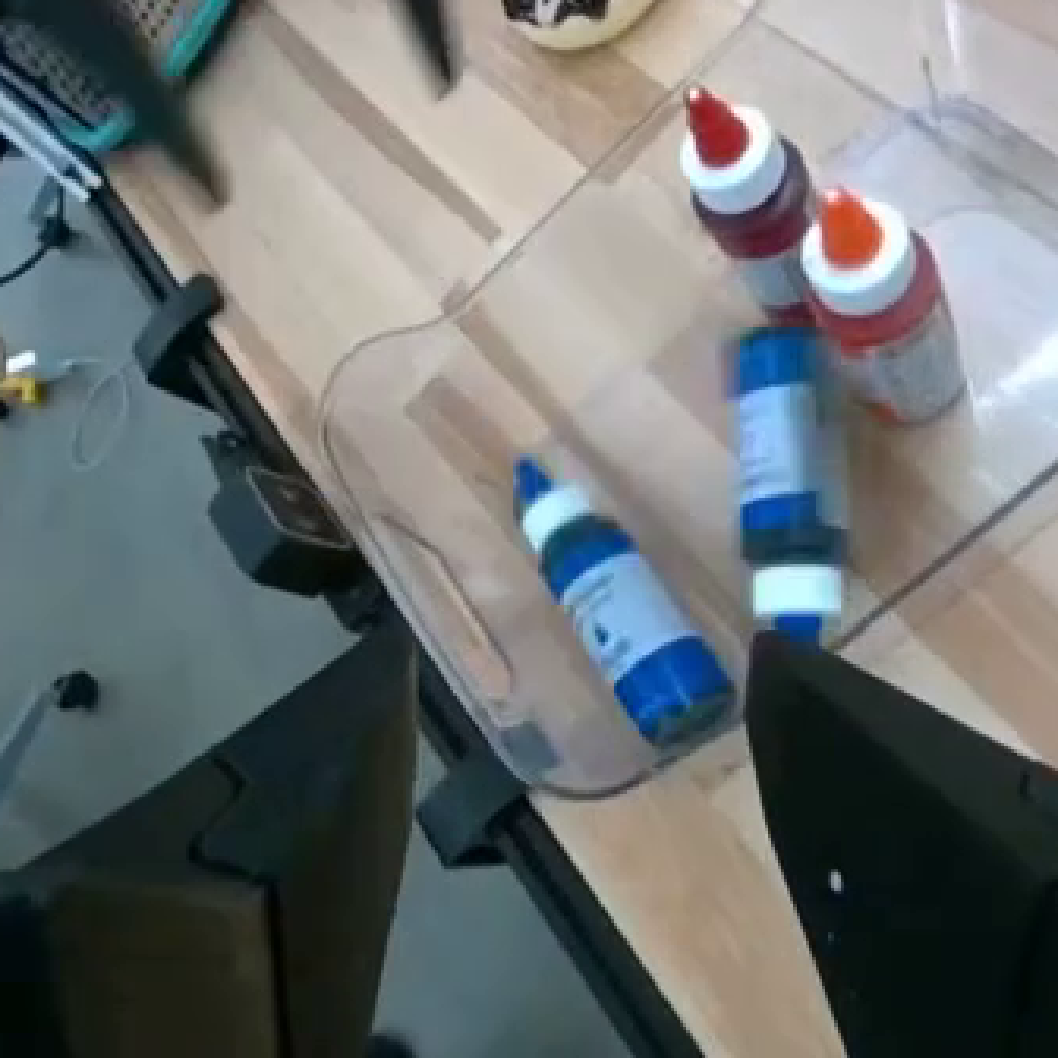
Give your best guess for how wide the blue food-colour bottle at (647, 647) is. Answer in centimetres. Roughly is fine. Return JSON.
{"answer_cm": 3}
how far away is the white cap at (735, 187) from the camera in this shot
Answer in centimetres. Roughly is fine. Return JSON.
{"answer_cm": 29}
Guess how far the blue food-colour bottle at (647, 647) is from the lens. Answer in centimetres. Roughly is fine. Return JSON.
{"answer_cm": 33}
